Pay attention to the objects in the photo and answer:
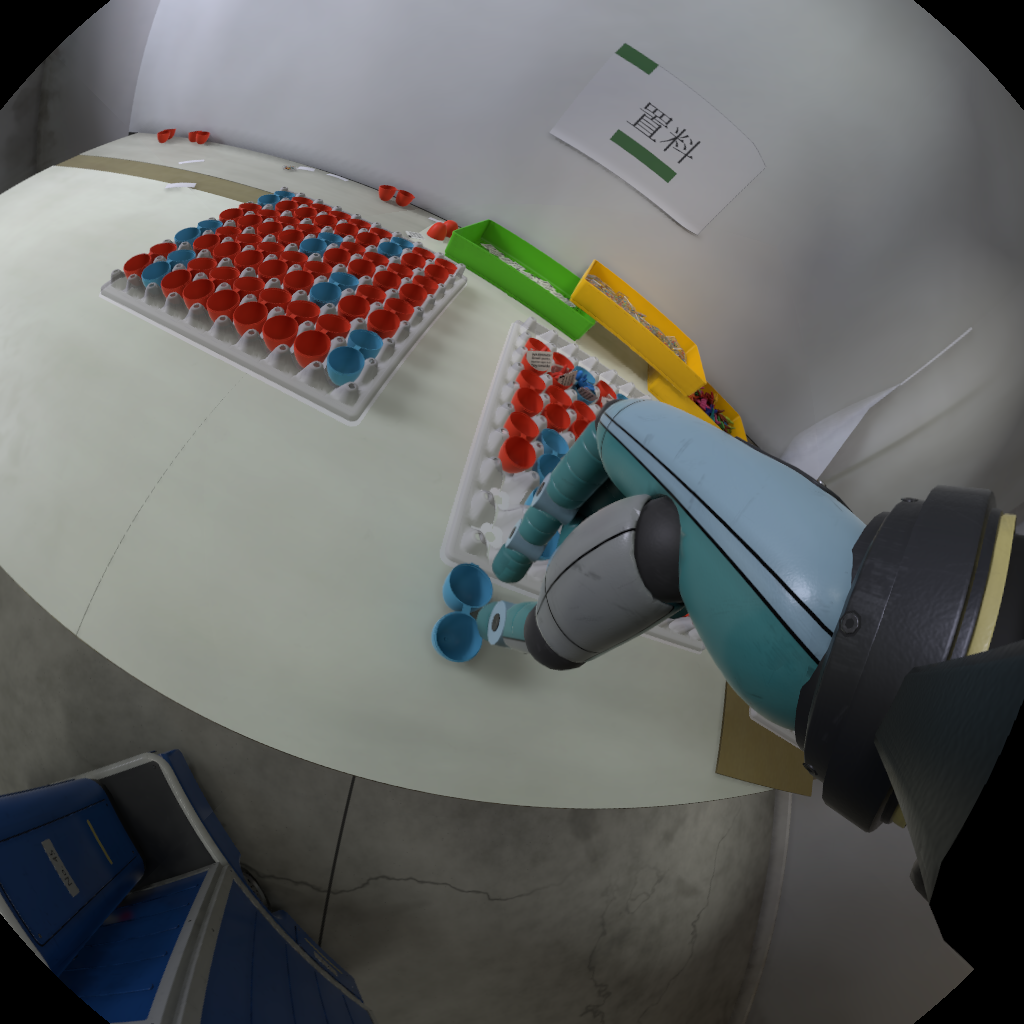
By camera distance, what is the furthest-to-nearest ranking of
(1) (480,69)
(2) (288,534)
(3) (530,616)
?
(1) (480,69), (2) (288,534), (3) (530,616)

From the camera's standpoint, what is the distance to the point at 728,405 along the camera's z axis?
0.695 meters

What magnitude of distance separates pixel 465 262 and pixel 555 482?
1.529 feet

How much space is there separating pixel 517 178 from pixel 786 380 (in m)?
0.665

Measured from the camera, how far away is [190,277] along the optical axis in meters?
0.216

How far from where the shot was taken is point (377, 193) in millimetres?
501

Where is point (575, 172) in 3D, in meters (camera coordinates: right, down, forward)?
(0.102, -0.543, 0.456)

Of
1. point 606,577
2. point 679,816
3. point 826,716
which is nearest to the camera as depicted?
point 826,716

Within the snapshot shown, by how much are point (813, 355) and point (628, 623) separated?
2.819 ft

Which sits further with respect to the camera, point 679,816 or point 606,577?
point 679,816

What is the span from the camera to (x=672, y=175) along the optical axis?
42.3cm

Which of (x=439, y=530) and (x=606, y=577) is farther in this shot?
(x=439, y=530)

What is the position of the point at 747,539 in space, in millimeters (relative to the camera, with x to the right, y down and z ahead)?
(43, 5, 62)

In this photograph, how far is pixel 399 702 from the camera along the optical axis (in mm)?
207

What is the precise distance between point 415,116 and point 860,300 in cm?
87.2

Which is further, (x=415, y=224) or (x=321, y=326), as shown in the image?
(x=415, y=224)

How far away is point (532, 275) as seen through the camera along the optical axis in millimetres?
580

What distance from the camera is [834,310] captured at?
20.00 inches

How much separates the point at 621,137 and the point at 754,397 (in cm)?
59.2

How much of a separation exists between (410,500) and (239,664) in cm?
16.1

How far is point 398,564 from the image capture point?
0.249 m

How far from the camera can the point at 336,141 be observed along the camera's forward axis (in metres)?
0.420

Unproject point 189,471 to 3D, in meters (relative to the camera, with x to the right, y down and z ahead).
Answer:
(-0.210, -0.026, 0.194)
